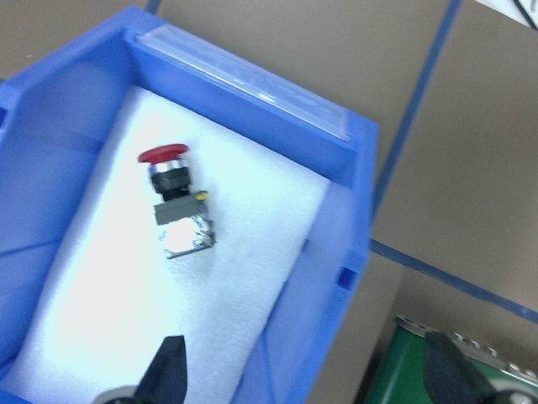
Input: Suppose a check flags an error unless the red cap at (163, 153) sits left of the gripper from the camera's view. Would the check pass?
Output: yes
Input: If the robot kept only the left half of the image, would the red cap at (163, 153) still be visible?
Output: yes
